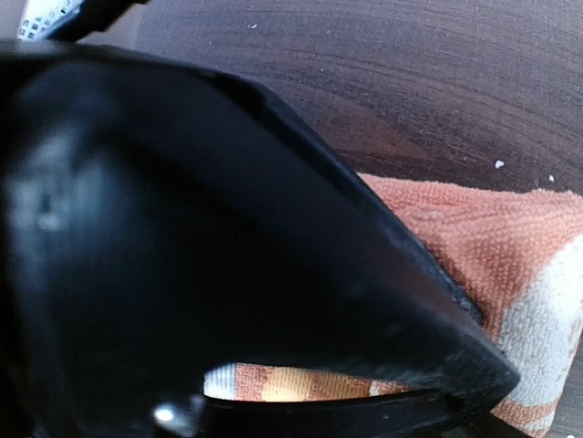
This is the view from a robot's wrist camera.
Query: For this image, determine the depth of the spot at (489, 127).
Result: Its depth is about 9.4 centimeters.
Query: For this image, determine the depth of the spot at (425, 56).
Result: Its depth is about 10.3 centimeters.
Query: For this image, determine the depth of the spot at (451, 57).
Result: Its depth is about 9.9 centimeters.
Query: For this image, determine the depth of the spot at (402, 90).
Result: Its depth is about 10.8 centimeters.
